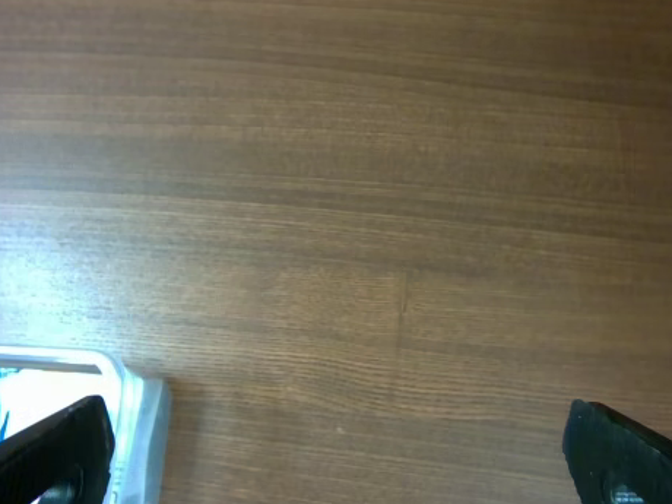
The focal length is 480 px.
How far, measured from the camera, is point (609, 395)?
1.044ft

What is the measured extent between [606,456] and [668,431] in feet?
0.987

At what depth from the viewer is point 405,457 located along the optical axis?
12.38 inches

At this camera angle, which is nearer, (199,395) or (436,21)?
(199,395)

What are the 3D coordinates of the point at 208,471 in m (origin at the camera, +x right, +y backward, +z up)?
(-0.085, -0.319, -0.146)

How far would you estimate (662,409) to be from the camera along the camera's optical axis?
12.34 inches

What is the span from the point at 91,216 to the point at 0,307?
92mm

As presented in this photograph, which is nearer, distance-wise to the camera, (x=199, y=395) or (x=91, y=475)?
(x=91, y=475)

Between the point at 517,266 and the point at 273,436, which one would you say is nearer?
the point at 273,436

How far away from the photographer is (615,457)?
78 mm

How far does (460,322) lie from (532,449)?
3.74 inches

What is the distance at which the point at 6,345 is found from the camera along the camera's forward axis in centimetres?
34.4

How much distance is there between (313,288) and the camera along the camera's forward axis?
1.155ft

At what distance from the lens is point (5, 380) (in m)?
0.302

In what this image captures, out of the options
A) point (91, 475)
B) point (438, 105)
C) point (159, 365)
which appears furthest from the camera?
point (438, 105)

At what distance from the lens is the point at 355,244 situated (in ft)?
1.181

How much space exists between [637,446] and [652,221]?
1.131 feet

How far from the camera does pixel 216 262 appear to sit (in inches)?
14.26

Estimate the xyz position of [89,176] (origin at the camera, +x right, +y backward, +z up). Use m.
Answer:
(-0.200, -0.390, 0.062)

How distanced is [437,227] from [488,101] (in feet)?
0.398

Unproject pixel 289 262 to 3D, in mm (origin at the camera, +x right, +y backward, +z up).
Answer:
(-34, -359, -8)

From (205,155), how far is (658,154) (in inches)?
14.39

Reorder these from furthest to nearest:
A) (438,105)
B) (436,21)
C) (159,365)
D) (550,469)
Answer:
(436,21) > (438,105) > (159,365) > (550,469)
